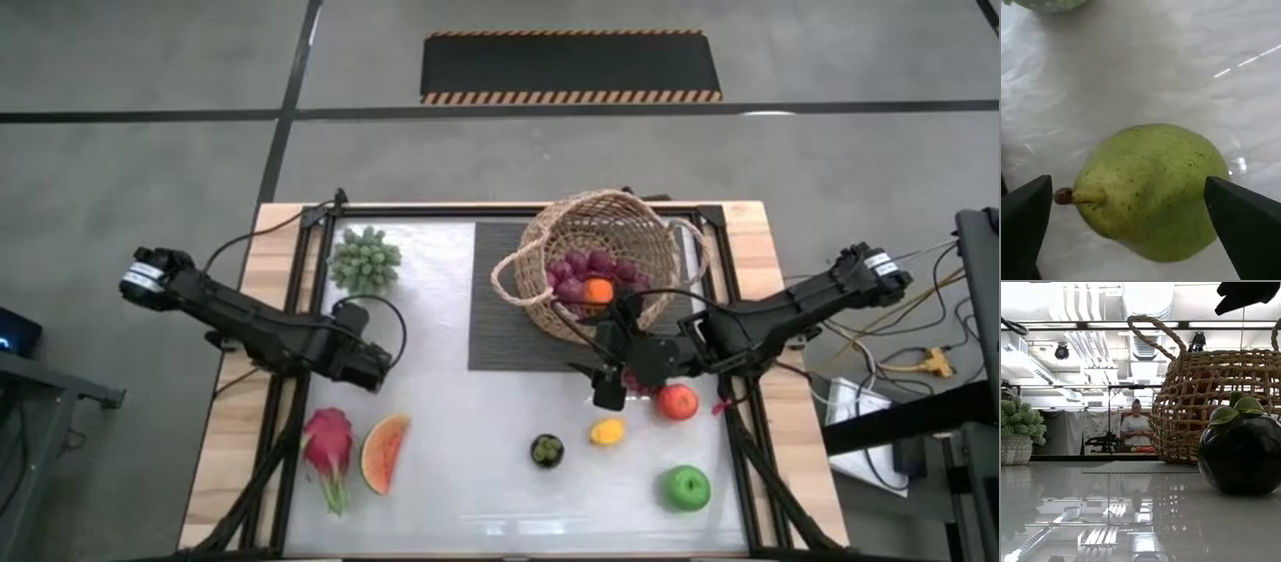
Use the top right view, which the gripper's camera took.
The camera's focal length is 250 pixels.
[request] Using depth, how far is the surface at (1262,180) from the green pear seen at (1155,190), in mm?
[reply] That's roughly 107 mm.
[request] The green pear seen at (1155,190) and the surface at (1262,180): which is further from the camera?
[reply] The more distant is the surface at (1262,180).
[request] What is the depth value of the surface at (1243,233), in mm?
[reply] It's about 86 mm away.
[request] Tell me which of the surface at (1185,32) and the surface at (1172,236) is more distant from the lens.
[reply] Probably the surface at (1185,32).
[request] Camera distance of the surface at (1205,113), in mm?
[reply] Around 186 mm.
[request] In this picture, how far from the camera is the surface at (1033,168), in mm?
[reply] About 193 mm from the camera.
[request] Is it more than 82 mm from the camera to the surface at (1076,260)?
[reply] yes
